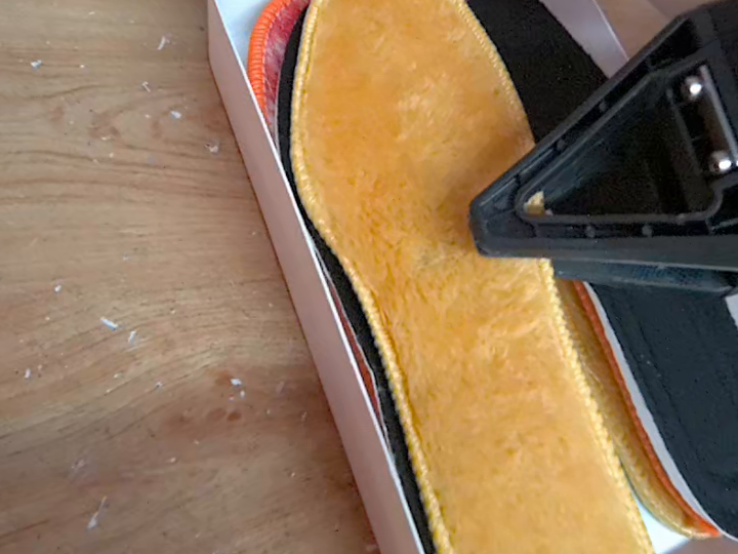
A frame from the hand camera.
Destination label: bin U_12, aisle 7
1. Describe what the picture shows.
A black gripper reaches over a fuzzy yellow insole lying on other insoles in an open white box, on a wooden surface scattered with small white scraps.
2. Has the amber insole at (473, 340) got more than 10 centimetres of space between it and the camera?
yep
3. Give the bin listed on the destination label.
The bin listed is U_12.
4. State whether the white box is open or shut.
It is open.
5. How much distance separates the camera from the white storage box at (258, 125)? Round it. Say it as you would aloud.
twenty-two centimetres
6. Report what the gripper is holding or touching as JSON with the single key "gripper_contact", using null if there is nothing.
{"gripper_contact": "fuzzy yellow insole"}
